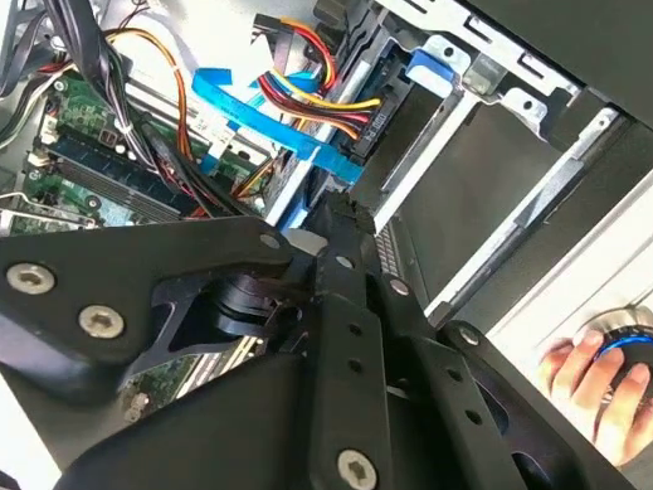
Q1. At which pixel can you see a black plug, and how far away, in m?
A1. (366, 125), 0.186 m

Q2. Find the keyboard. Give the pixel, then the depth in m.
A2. I'd need a view that shows the keyboard, and this one doesn't.

Q3. At which pixel can you see a blue-ringed button, and how far away, in m?
A3. (625, 333), 0.419 m

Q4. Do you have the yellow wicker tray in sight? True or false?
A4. false

